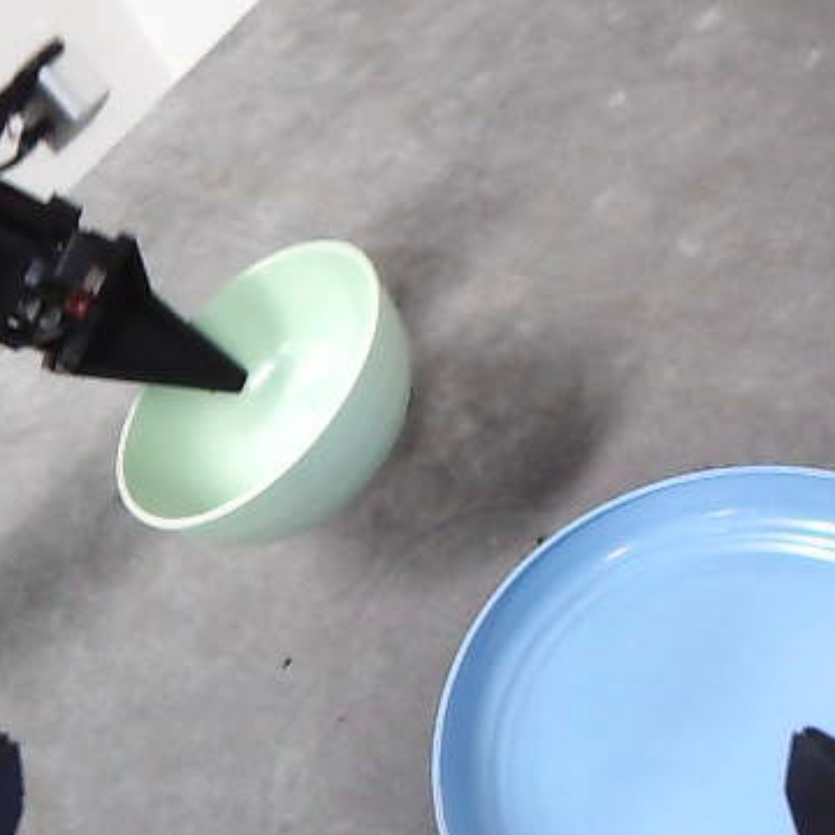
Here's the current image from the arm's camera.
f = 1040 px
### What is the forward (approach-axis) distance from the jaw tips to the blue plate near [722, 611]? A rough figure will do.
23 centimetres

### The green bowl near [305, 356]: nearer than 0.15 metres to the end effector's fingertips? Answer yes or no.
no

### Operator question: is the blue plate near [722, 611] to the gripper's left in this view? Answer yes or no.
no

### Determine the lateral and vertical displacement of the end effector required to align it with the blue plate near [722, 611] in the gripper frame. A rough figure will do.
right 11 centimetres, then down 10 centimetres

